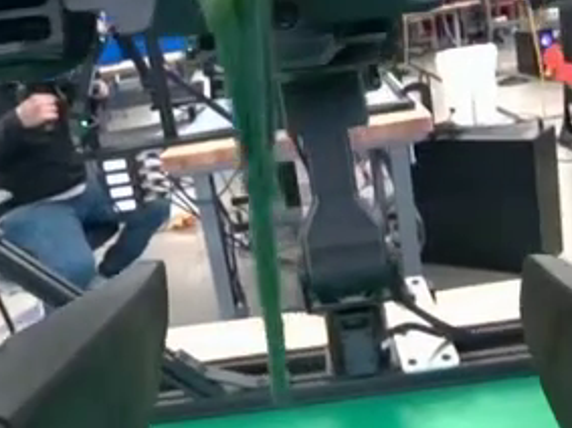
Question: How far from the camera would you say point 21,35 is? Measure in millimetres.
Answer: 165 millimetres.

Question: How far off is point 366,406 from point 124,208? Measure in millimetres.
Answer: 1682 millimetres.

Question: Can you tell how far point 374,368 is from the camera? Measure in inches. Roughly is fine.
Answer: 24 inches.

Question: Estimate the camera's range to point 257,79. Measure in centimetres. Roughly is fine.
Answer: 10 centimetres.

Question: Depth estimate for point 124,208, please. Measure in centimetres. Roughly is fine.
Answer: 215 centimetres.

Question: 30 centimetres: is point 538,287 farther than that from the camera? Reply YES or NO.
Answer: NO.

